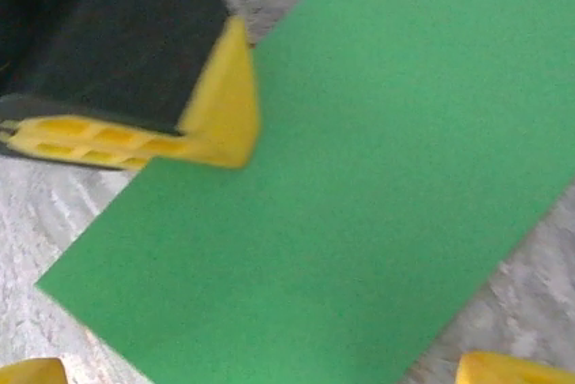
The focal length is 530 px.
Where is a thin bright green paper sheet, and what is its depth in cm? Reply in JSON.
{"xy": [450, 76], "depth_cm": 16.2}
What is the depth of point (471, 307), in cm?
16.3
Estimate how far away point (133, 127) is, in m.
0.114
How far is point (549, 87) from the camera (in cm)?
16.1
